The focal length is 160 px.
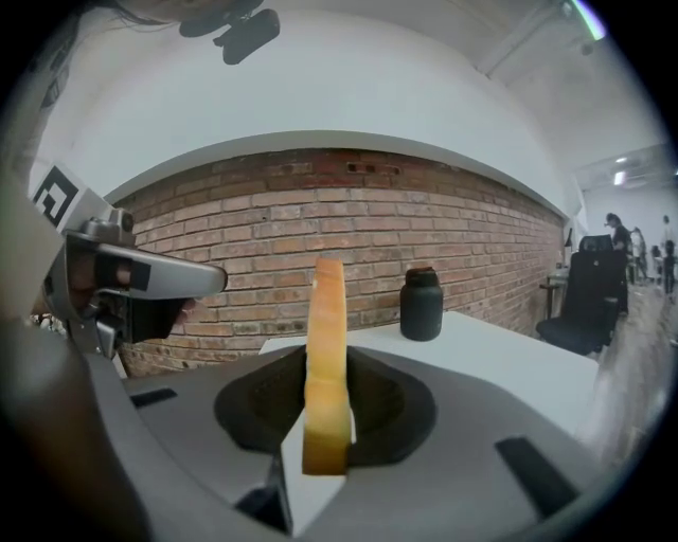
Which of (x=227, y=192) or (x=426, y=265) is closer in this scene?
(x=227, y=192)

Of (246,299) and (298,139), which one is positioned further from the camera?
(246,299)

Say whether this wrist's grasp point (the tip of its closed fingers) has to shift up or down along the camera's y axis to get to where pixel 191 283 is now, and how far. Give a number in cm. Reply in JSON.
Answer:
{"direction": "up", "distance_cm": 4.3}

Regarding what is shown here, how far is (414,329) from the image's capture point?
44.3 cm

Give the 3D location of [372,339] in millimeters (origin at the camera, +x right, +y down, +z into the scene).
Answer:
(121, 227, 494)

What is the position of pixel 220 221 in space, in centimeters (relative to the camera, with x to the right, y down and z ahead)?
(-41.4, -17.5, 49.4)

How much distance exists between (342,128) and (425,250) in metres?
0.537

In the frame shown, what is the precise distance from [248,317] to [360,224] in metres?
0.524

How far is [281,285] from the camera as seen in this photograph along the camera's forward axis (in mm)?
534

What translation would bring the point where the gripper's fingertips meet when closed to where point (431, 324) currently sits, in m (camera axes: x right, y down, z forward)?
(0.291, 0.108, 0.313)

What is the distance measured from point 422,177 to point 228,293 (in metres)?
0.906

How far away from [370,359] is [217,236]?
0.629 m

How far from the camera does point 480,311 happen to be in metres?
0.672

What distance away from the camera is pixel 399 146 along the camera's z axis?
1.578 ft

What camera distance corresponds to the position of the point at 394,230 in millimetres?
581

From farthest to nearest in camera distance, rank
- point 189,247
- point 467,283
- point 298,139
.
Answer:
point 467,283, point 189,247, point 298,139

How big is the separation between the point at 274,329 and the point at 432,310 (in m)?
0.524

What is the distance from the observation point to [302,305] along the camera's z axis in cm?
54.7

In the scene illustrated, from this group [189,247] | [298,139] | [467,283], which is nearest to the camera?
[298,139]

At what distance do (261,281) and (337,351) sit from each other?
501mm

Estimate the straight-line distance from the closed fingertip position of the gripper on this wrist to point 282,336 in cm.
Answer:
51.1

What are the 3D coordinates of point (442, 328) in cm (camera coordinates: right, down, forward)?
(37.5, 20.7, 48.5)

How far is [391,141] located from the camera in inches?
17.85

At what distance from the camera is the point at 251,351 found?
52.7cm

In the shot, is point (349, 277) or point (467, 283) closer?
point (349, 277)

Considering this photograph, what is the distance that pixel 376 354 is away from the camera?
0.091 m

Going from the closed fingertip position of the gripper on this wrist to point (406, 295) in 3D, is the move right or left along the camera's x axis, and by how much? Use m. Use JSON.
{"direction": "right", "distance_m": 0.222}
